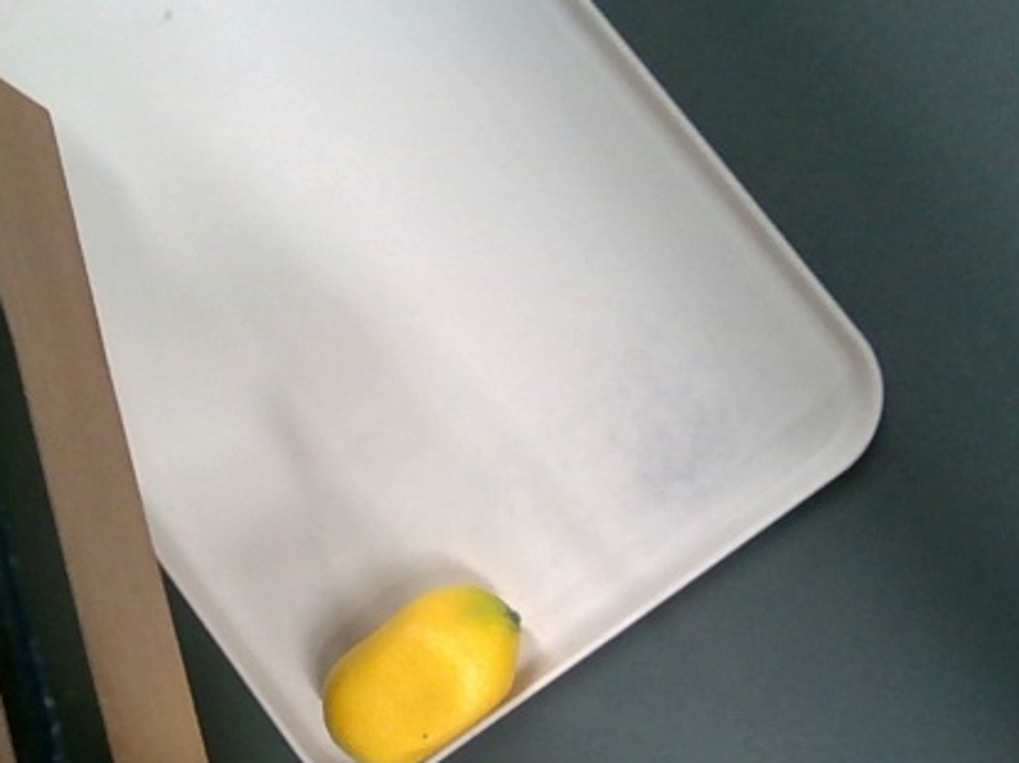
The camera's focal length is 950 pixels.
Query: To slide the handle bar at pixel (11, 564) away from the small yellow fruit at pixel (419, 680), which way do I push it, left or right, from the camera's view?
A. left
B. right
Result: A.
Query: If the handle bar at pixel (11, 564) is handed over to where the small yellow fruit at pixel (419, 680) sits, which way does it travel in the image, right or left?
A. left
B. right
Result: B.
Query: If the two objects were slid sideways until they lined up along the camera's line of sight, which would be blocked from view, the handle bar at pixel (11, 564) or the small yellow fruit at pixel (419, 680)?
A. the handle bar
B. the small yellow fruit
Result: B.
